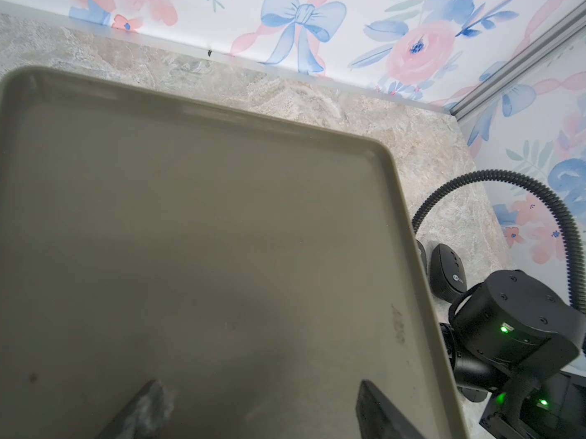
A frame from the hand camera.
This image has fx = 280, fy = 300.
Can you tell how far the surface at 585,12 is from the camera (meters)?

About 0.583 m from the camera.

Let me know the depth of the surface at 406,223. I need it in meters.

About 0.171 m from the camera.

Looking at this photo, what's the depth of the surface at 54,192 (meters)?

Roughly 0.098 m from the viewpoint.

